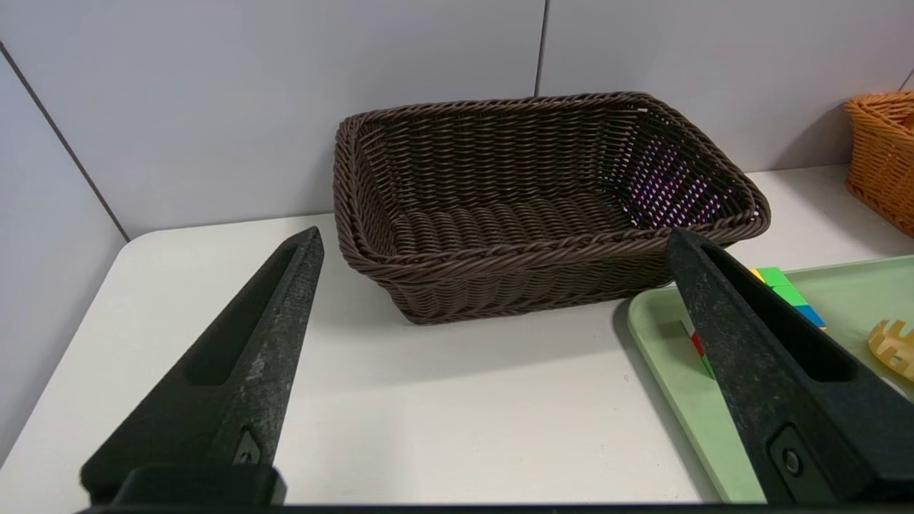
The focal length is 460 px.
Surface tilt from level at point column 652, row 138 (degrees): 76
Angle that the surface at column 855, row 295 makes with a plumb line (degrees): 90
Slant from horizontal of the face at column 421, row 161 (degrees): 82
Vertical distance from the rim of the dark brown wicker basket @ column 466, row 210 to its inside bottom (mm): 94
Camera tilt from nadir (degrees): 47
